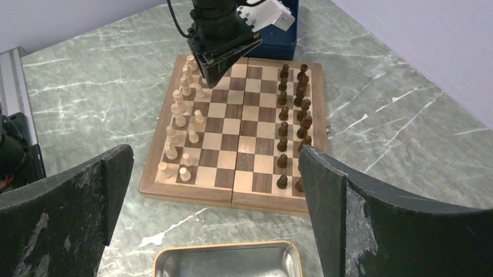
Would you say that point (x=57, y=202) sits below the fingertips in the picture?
Yes
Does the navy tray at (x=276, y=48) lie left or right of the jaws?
Right
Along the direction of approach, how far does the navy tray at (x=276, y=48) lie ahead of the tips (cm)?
37.8 cm
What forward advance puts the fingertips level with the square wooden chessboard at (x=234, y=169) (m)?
0.144 m
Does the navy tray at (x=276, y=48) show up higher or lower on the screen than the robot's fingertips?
Higher
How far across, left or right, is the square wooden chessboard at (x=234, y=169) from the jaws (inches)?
0.7 in to the right
